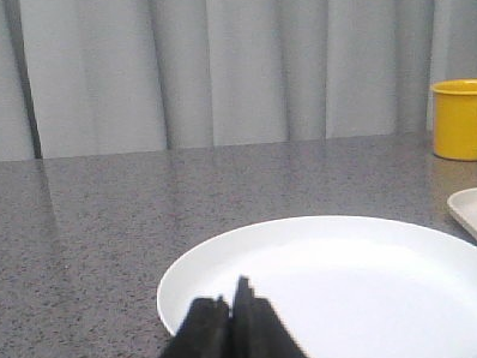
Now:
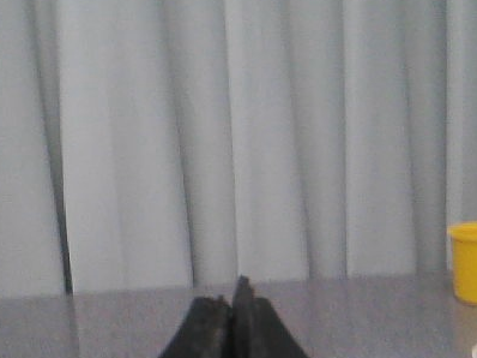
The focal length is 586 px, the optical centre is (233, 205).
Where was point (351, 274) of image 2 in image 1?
[330, 135]
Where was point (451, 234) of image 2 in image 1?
[433, 91]
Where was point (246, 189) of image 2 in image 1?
[221, 45]
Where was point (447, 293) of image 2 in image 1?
[426, 150]
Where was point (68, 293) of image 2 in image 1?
[38, 156]
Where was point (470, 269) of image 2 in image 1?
[450, 124]
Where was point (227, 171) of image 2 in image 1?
[200, 25]
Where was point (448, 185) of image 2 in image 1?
[434, 40]
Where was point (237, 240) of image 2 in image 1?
[212, 101]
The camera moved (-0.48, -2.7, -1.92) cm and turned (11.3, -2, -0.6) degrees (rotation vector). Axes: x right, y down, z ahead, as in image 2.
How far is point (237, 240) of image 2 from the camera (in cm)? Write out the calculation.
Match in image 1: (212, 101)
Lens distortion: small
Without the rotation = (212, 101) rotated by (-11.3, 2, 0.6) degrees = (233, 218)
Disparity in y = 218 − 240 = -22 px
Pixels from centre = 218 − 205 = 13 px
Depth = (focal length × move down − pixels from centre × move ahead) ÷ disparity = (586 × (-2.7) − 13 × (-1.92)) ÷ (-22) = (-1582.2 − (-24.96)) ÷ (-22) = -1557.24 ÷ (-22) = 70.8 cm
